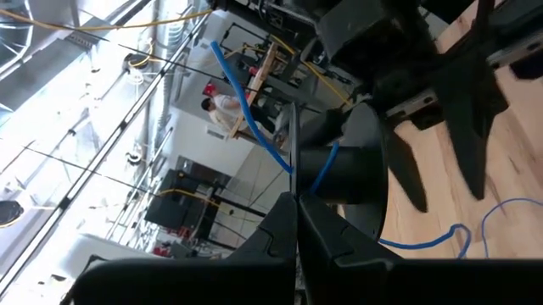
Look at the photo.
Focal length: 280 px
Of the two, the spot at column 170, row 152 and the spot at column 350, row 191, the one nearest the camera is the spot at column 350, row 191.
distance from the spot at column 170, row 152 to the spot at column 58, row 215 is roughly 210 cm
The picture puts the spot at column 58, row 215 at a depth of 366 cm.
The real-world distance between the spot at column 377, row 174 and the spot at column 342, row 125 is approximately 10 cm.
Measured from the camera, the spot at column 342, row 125 is 23 cm away.
The vector from the spot at column 418, row 110 to the spot at column 357, row 153 has a length of 10 cm.
